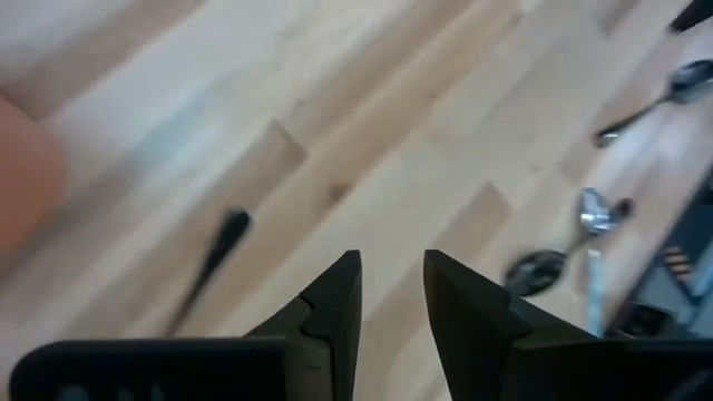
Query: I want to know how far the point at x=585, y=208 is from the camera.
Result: 39.2 centimeters
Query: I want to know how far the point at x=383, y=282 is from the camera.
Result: 31.3 centimeters
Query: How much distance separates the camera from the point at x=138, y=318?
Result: 25.0 centimeters
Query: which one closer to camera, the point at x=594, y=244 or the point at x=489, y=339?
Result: the point at x=489, y=339
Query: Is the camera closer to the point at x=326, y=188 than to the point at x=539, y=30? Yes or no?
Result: yes
